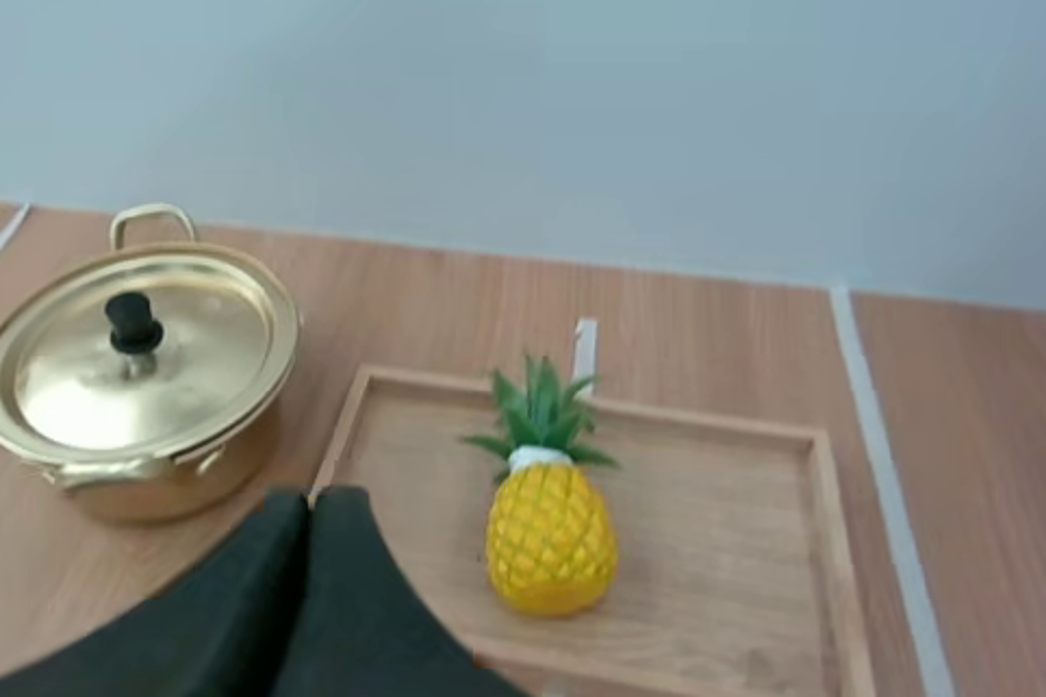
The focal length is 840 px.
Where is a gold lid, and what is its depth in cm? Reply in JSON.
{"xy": [139, 357], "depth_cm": 39.8}
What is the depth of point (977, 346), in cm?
45.3
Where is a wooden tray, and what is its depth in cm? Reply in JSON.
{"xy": [730, 622], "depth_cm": 35.1}
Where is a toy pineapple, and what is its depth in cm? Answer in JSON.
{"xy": [550, 541], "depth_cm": 34.1}
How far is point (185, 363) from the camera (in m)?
0.394
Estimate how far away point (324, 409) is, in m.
0.451
